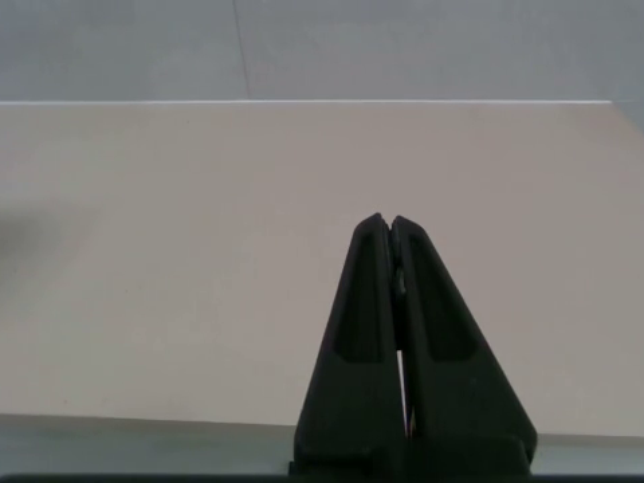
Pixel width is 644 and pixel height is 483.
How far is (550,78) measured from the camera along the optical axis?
0.682m

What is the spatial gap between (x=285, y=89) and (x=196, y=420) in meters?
0.567

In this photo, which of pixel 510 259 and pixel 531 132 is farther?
pixel 531 132

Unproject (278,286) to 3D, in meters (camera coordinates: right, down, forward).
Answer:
(-0.041, 0.043, 0.422)

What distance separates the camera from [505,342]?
357 millimetres

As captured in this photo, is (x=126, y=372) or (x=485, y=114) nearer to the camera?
(x=126, y=372)

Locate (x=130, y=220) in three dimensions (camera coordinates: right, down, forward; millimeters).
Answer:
(-215, -23, 513)

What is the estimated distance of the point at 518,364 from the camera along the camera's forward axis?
34.2 centimetres

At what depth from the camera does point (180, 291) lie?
42.6 cm

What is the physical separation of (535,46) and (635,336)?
0.489 m

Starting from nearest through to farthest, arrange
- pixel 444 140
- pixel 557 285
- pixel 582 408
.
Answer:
pixel 582 408 < pixel 557 285 < pixel 444 140

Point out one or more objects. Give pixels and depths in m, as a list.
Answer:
- beige countertop (200, 242): 0.477 m

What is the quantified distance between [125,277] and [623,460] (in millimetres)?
447

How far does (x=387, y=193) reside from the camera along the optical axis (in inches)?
20.58

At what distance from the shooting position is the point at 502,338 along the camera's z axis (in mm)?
361

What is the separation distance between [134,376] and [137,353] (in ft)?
0.069

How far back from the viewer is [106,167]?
60.6 cm

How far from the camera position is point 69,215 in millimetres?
528
